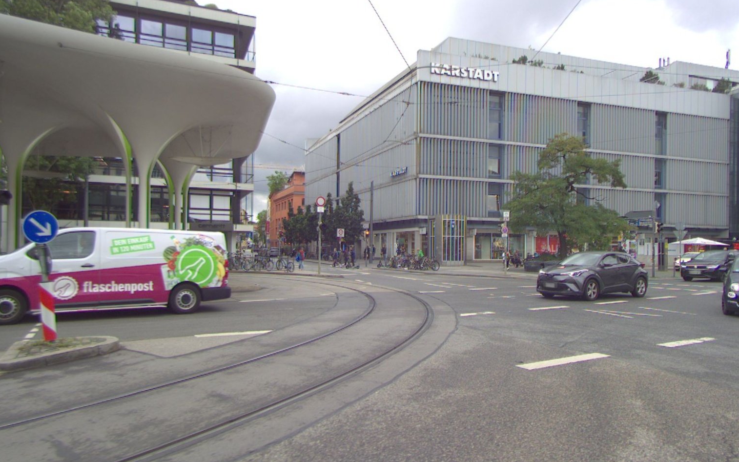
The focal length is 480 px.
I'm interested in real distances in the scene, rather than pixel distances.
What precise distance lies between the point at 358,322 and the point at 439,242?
116 feet

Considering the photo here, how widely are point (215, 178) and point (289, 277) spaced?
73.9 ft

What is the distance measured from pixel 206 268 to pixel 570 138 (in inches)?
1155

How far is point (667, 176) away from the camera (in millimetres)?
58545

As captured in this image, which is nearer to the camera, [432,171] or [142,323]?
[142,323]

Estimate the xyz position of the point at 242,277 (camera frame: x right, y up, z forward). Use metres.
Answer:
(-3.07, -1.07, 11.60)

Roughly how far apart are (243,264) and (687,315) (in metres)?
10.2

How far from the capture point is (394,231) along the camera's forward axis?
181 feet

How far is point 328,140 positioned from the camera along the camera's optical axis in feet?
247

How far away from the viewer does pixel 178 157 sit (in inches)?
773

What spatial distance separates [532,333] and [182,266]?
7.55 meters

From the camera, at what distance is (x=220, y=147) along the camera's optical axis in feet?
78.6

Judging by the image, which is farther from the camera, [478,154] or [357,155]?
[357,155]

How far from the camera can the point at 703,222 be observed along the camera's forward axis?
61.3 metres

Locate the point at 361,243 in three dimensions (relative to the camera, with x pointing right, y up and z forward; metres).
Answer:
(-1.10, -1.67, 63.93)

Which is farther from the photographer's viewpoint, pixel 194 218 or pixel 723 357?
pixel 194 218

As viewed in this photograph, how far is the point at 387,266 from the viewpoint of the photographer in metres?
36.2

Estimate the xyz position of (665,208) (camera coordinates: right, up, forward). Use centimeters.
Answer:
(3594, 265, 5854)

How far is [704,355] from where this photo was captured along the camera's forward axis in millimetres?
6689

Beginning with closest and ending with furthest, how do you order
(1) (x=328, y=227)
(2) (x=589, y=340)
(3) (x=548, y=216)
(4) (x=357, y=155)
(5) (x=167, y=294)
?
(2) (x=589, y=340), (5) (x=167, y=294), (3) (x=548, y=216), (1) (x=328, y=227), (4) (x=357, y=155)

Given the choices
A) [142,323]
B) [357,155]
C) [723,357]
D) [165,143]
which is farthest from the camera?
[357,155]

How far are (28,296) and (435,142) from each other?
43.3 m

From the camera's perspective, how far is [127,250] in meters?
10.2
